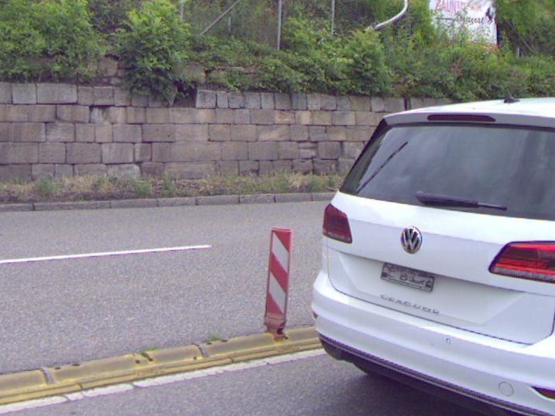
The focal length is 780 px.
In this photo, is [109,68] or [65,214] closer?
[65,214]

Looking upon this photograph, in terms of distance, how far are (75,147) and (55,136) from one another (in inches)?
14.6

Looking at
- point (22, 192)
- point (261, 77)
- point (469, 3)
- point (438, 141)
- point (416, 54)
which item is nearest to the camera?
point (438, 141)

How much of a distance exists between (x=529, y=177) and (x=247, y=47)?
12.2m

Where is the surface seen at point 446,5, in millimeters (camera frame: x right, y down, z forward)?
(3669, -4307, 17861)

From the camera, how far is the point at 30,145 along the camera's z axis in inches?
436

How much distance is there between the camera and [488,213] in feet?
9.51

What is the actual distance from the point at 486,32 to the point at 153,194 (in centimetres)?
890

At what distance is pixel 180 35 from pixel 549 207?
34.0ft

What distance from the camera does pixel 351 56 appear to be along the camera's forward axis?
49.6 feet

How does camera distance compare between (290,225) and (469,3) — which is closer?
(290,225)

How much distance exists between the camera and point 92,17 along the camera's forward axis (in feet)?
41.9

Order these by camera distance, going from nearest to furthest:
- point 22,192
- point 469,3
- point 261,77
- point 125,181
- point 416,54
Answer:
1. point 22,192
2. point 125,181
3. point 261,77
4. point 416,54
5. point 469,3

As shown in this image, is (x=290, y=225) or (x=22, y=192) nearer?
(x=290, y=225)

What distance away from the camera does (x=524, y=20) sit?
19747 millimetres

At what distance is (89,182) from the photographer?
37.4 feet

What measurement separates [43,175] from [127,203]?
1287 millimetres

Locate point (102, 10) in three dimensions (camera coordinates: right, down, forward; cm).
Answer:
(-300, -327, 1302)

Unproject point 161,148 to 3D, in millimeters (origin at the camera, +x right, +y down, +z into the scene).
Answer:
(-1886, -910, 12577)

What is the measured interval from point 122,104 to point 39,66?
1.48m

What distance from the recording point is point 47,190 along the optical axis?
422 inches

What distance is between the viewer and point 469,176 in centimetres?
291

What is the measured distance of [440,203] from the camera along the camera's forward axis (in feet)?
9.96
